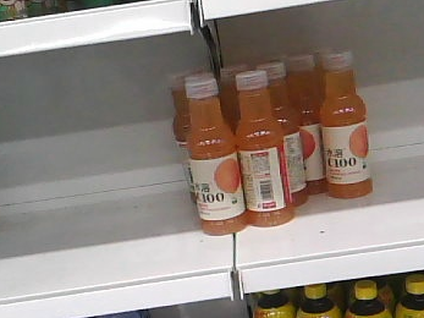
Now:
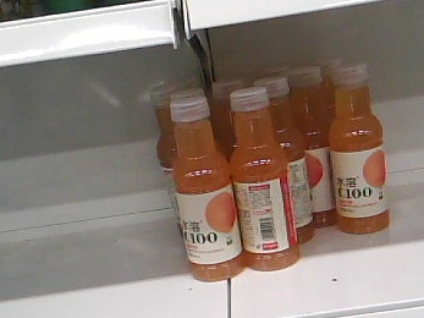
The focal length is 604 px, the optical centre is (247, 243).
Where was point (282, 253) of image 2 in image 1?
[279, 212]
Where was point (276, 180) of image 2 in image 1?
[274, 148]
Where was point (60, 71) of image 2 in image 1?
[89, 59]
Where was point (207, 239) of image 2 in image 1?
[215, 198]
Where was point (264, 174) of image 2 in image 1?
[264, 143]
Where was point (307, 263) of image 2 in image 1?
[300, 220]
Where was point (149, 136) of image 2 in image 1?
[166, 116]
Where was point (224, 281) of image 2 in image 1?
[230, 235]
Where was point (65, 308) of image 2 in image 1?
[96, 257]
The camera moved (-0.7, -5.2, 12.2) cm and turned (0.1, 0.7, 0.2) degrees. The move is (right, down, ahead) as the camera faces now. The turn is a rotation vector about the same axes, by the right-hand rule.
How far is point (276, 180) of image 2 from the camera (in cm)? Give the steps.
Same point in image 1: (274, 148)
Lens distortion: small
With the camera's turn undone = (274, 148) rotated by (-0.1, -0.7, -0.2) degrees = (266, 149)
Shift in y = 149 − 180 = -31 px
Pixels from centre = 149 − 243 = -94 px
Depth = (focal length × move down − pixels from centre × move ahead) / shift = (604 × (-5.2) − (-94) × 12.2) / (-31) = (-3140.8 − (-1146.8)) / (-31) = -1994 / (-31) = 64.3 cm
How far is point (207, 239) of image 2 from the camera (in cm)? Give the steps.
Same point in image 1: (215, 198)
Lens distortion: small
With the camera's turn undone = (215, 198) rotated by (-0.1, -0.7, -0.2) degrees = (207, 199)
Shift in y = 199 − 239 = -40 px
Pixels from centre = 199 − 243 = -44 px
Depth = (focal length × move down − pixels from centre × move ahead) / shift = (604 × (-5.2) − (-44) × 12.2) / (-40) = (-3140.8 − (-536.8)) / (-40) = -2604 / (-40) = 65.1 cm
